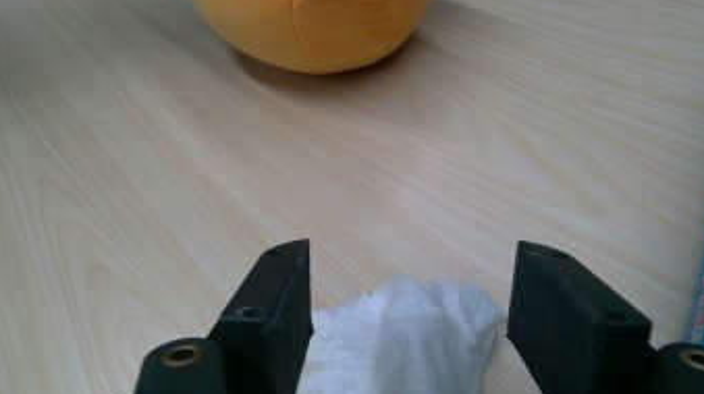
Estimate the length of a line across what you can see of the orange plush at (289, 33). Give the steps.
Physical size ~ 9.9 cm
Endpoints: (219, 33), (410, 33)
Size in the image = 410 - 219 = 191 px
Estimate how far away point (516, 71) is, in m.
0.242
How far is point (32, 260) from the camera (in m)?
0.212
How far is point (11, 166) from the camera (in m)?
0.260
